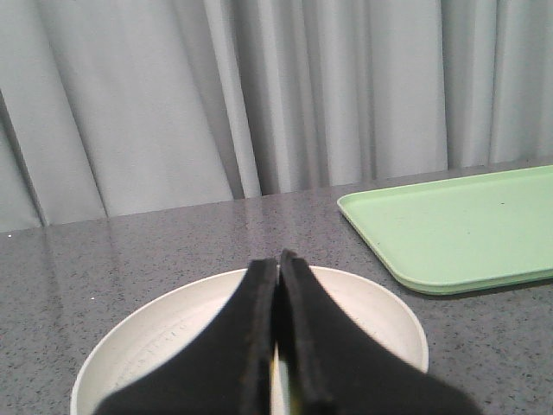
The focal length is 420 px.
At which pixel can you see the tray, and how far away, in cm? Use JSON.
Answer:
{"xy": [458, 229], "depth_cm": 44.0}

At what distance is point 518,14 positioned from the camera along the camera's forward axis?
0.622 m

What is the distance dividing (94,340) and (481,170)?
1.925ft

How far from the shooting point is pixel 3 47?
568mm

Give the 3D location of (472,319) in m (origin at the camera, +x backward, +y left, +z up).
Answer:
(-0.296, -0.135, -0.091)

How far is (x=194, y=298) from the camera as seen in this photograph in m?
0.336

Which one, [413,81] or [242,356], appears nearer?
[242,356]

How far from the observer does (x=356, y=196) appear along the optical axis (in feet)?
1.861

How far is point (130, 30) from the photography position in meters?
0.586

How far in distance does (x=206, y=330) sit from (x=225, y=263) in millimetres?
364

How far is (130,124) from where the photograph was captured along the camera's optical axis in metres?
0.623

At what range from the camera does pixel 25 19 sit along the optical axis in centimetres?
56.2

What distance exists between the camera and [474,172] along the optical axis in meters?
0.659

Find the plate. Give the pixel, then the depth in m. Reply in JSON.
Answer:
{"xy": [173, 325], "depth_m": 0.317}

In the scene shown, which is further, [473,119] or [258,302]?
[473,119]

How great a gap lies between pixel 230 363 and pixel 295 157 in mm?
609

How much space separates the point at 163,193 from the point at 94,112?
152mm

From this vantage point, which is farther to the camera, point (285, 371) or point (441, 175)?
point (441, 175)

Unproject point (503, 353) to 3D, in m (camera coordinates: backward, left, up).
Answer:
(-0.259, -0.137, -0.100)
